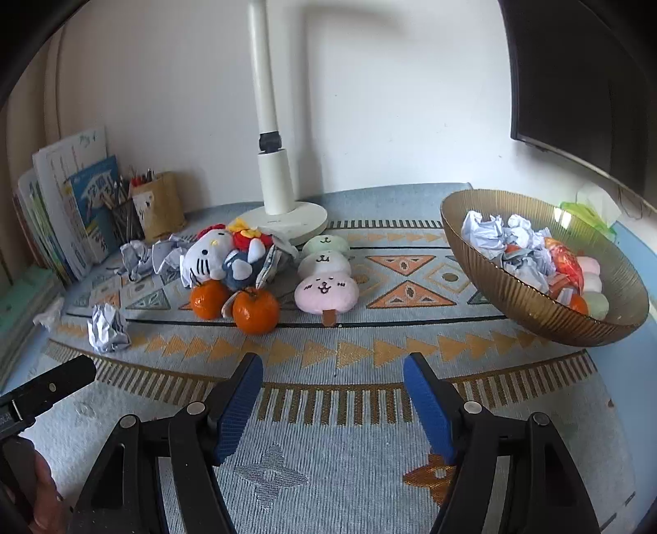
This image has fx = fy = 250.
Is the measured width of the pink dango plush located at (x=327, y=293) above 2.5 centimetres?
=> yes
The brown bowl located at (x=546, y=318) doesn't move. Which way, right or left, does the pink dango plush need to travel in the image to reach it?
=> right
What depth direction, closer to the camera or farther from it, takes the brown bowl located at (x=546, y=318) to the pink dango plush?
=> farther
